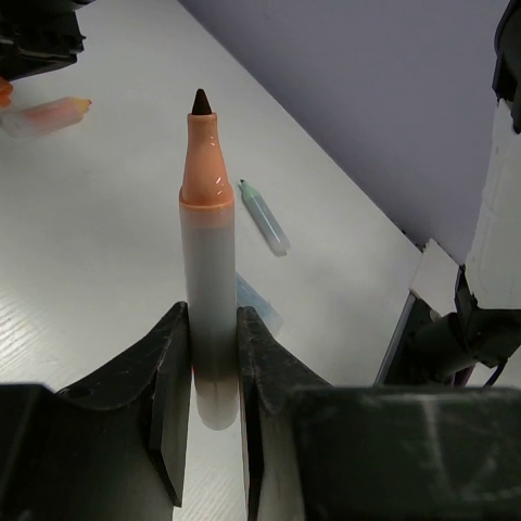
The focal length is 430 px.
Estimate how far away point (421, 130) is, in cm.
67.6
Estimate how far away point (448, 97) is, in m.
0.64
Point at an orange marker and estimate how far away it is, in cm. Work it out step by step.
Location: (205, 198)
Edge pixels: (185, 259), (234, 258)
Size in pixels = √((234 - 185)² + (259 - 258)²) = 49 px
Physical size ≈ 1.3 cm
Distance from the camera = focal length · physical size / size in pixels = 430 · 1.3 / 49 = 11.4 cm
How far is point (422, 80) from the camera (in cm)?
64.6
